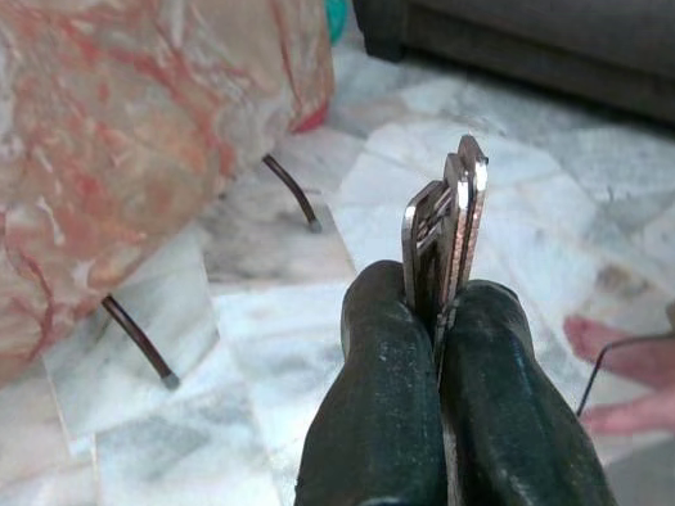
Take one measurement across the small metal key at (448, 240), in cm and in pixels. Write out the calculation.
Physical size ≈ 1.2 cm
Endpoints: (402, 231), (474, 245)
Size in the image = √((474 - 402)² + (245 - 231)²) = 73 px
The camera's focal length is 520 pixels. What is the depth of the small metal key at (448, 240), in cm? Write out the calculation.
Distance = focal length × physical size / size in the image = 520 × 1.2 / 73 = 8.5 cm
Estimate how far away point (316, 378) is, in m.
0.94
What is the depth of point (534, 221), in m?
1.21
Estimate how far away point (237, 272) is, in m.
1.09
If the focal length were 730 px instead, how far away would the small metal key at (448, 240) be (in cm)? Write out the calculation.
Distance = focal length × physical size / size in the image = 730 × 1.2 / 73 = 12.0 cm
